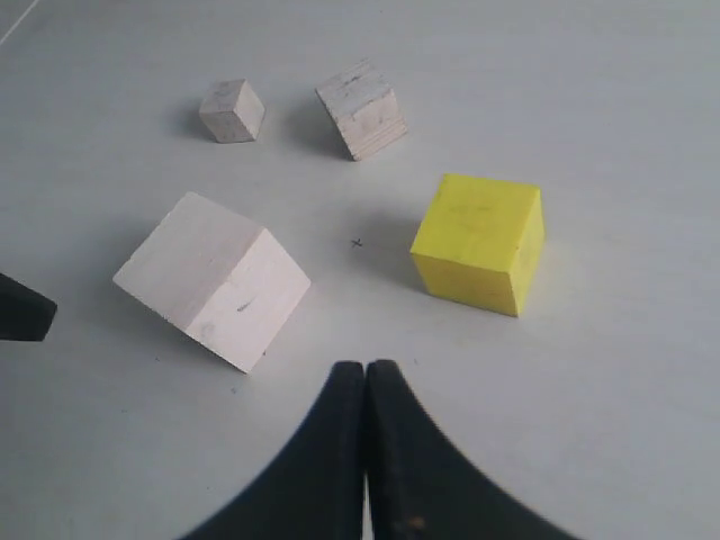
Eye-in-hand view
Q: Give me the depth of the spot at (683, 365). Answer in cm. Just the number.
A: 30.4
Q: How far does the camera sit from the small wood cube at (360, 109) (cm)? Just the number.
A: 42.1
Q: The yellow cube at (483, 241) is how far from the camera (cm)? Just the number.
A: 31.5
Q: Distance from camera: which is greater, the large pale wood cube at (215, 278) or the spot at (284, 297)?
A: spot at (284, 297)
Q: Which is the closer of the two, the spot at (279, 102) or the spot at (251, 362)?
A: spot at (251, 362)
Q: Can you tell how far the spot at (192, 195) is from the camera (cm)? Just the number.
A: 38.6
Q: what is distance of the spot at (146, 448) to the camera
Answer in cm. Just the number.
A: 39.1
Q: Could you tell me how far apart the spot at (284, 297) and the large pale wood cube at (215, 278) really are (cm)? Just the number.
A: 6.6
